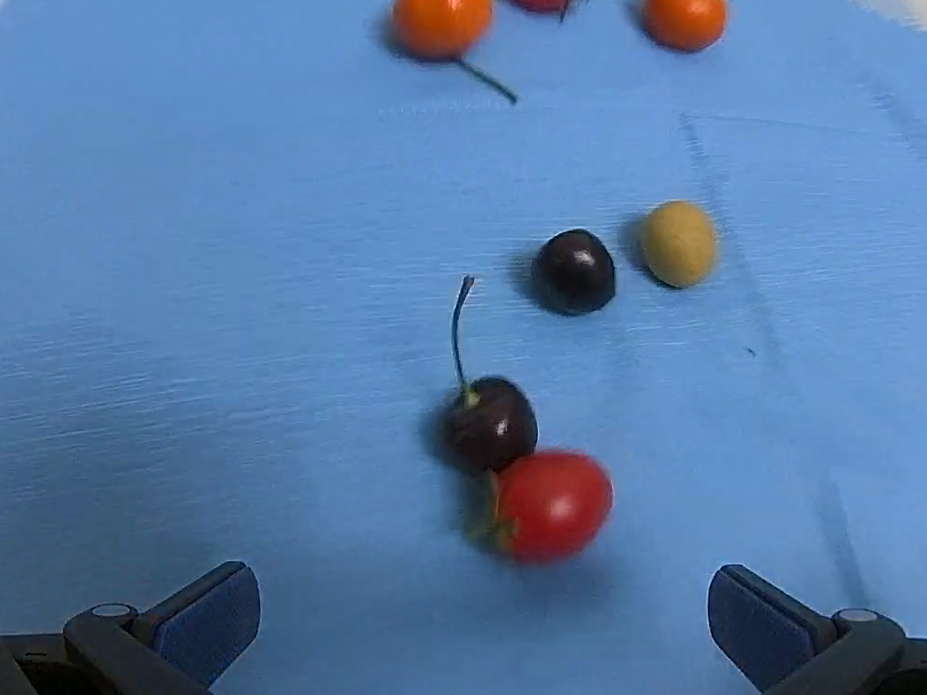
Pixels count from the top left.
(1) To centre the yellow fruit located at (680, 243) in the photo, should the yellow fruit located at (680, 243) be slid right or left, as seen from the camera?
Solution: left
(2) Dragging the yellow fruit located at (680, 243) to the left in the image: away from the centre or toward the centre?
Solution: toward the centre
